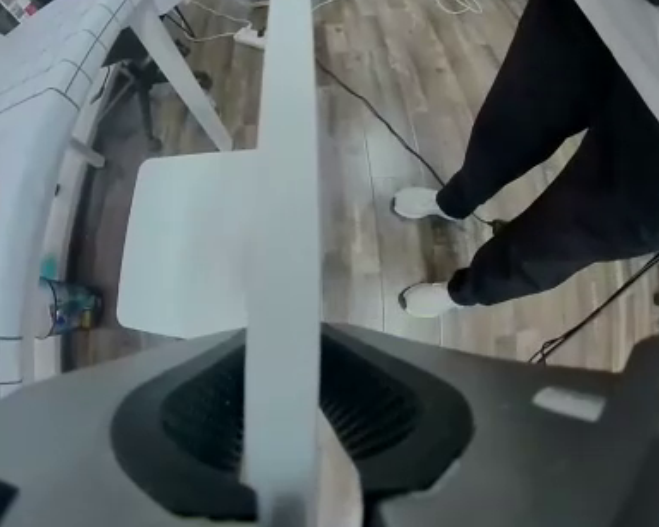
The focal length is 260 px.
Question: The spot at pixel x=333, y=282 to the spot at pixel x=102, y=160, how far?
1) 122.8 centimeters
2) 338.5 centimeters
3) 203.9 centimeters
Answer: 1

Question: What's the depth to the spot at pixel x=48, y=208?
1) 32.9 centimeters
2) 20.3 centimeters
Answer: 2

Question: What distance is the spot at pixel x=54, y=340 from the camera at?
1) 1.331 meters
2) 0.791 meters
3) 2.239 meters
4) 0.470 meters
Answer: 2

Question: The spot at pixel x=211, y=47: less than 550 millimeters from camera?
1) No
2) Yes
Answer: 1

